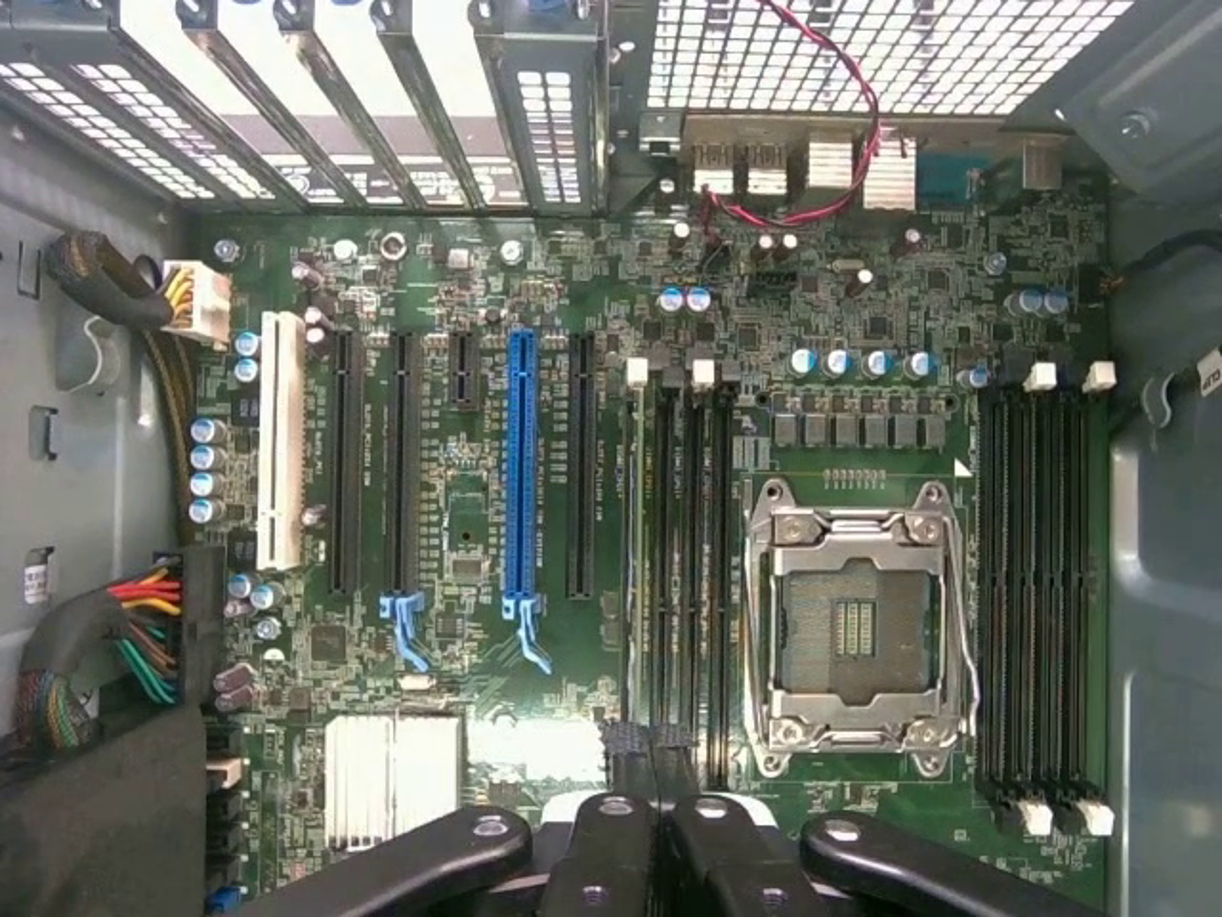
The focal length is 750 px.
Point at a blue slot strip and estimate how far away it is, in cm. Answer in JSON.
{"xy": [520, 602], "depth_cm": 25.5}
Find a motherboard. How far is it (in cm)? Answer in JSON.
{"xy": [753, 488], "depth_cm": 26.5}
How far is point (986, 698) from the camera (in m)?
0.261
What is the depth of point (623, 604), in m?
0.264
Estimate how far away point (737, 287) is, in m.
0.267
